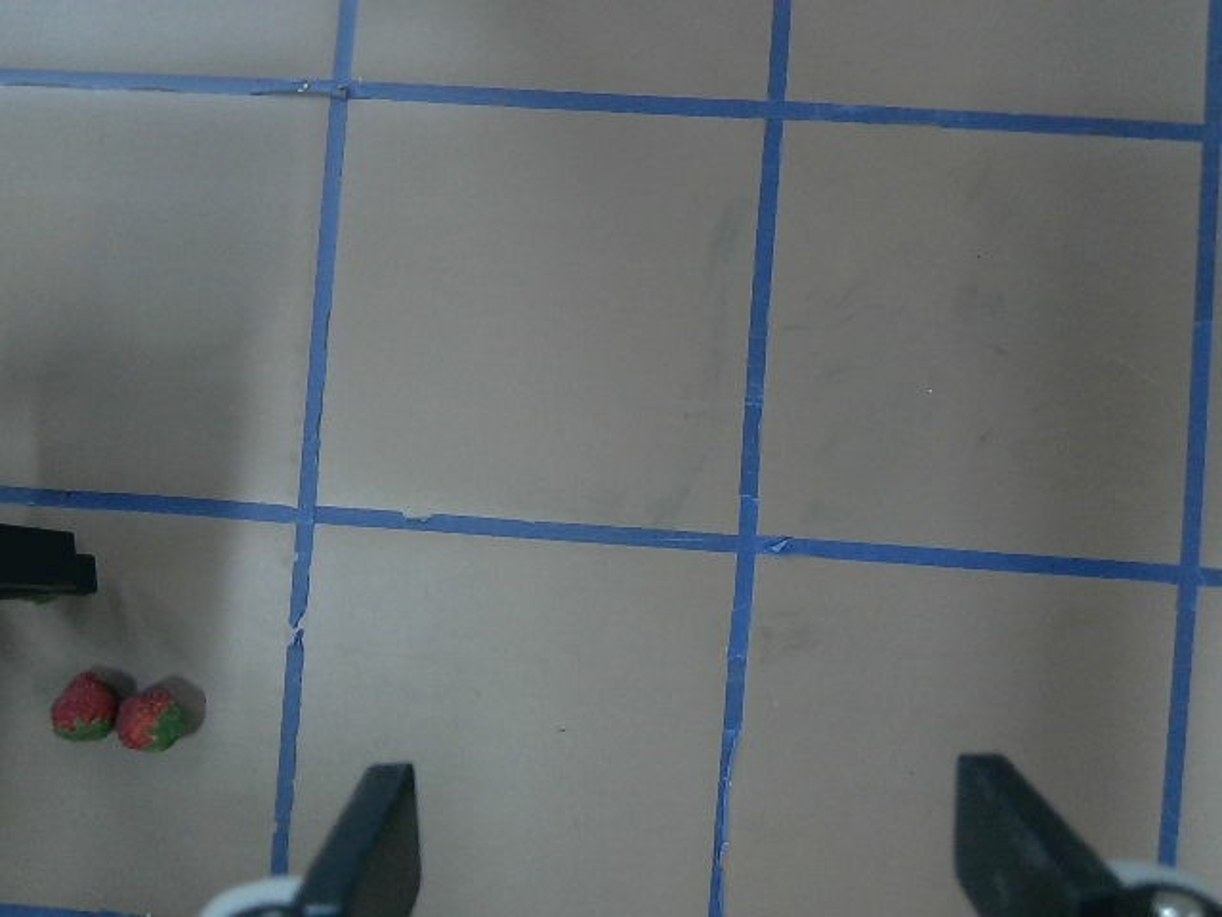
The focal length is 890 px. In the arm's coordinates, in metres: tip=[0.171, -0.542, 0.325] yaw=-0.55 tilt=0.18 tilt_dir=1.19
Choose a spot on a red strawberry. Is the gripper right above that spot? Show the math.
Red strawberry: pixel (83, 711)
Where the gripper would land: (662, 610)
Gap right in the image ≈ -0.309 m
Gap up in the image ≈ -0.047 m
Image right, in the arm's axes = (cos(yaw), sin(yaw)) = (cos(-0.55), sin(-0.55)) = (0.853, -0.523)
Image up, in the arm's axes = (-sin(yaw), cos(yaw)) = (0.523, 0.853)
Move = gap right × image right + gap up × image up = -0.309 × (0.853, -0.523) + (-0.047) × (0.523, 0.853) = (-0.288, 0.122) m
Goal = tip + move = (0.171, -0.542) + (-0.288, 0.122) = (-0.117, -0.420) m
Distance to move = √((-0.288)² + 0.122²) = 0.313 m
Lined up (within 0.02 m)? 0.313 ≥ 0.02, so no
